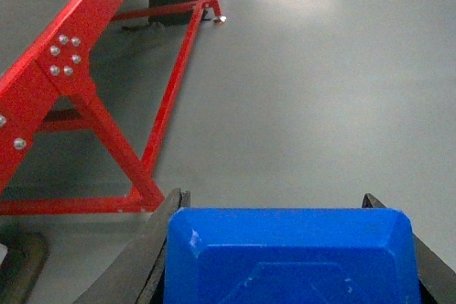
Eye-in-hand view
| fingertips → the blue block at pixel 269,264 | 4.0 cm |
